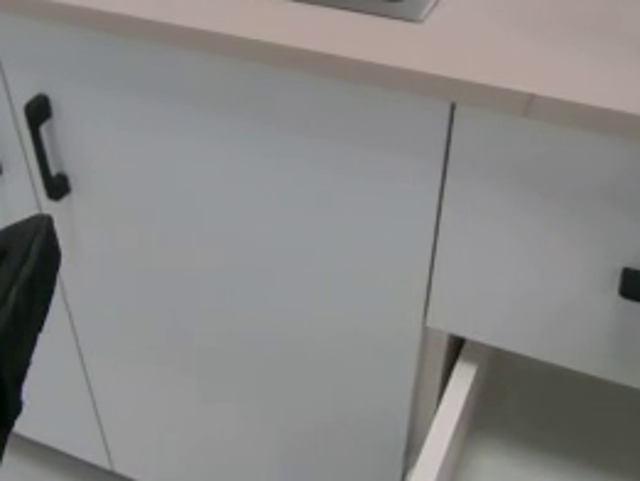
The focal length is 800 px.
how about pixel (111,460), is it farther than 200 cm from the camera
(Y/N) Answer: N
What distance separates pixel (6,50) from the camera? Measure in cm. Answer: 63.3 cm
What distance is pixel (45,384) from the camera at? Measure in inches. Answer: 36.0 in
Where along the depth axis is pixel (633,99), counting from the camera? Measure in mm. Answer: 473 mm
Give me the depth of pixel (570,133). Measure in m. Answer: 0.498 m
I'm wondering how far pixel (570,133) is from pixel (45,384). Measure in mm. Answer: 673 mm
